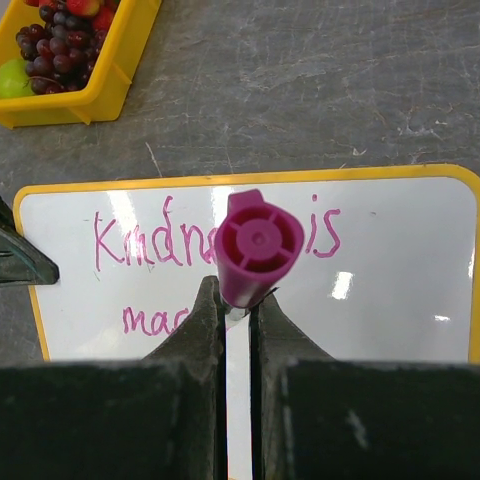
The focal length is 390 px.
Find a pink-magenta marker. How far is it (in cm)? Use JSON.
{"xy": [259, 237], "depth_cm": 6.2}
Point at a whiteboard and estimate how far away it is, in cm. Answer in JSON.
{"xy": [385, 284], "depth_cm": 19.3}
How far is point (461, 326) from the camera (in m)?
0.186
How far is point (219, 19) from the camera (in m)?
0.489
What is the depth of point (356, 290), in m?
0.200
